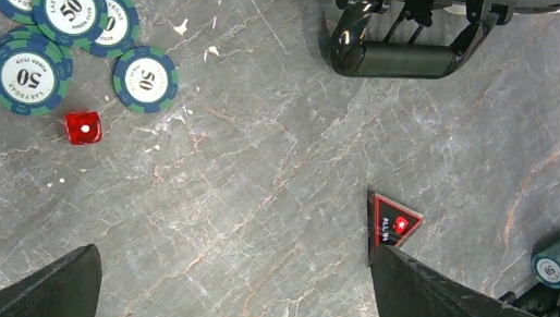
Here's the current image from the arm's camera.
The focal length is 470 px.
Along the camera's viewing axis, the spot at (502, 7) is 0.375 m out.
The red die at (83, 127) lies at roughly 0.256 m from the camera.
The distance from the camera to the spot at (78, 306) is 0.121 m.
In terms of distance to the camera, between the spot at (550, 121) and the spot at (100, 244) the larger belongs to the spot at (550, 121).
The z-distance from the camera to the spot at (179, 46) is 0.296 m.
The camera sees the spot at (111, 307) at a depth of 0.291 m.
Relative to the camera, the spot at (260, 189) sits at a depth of 0.339 m.
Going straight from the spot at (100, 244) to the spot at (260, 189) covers 0.117 m.
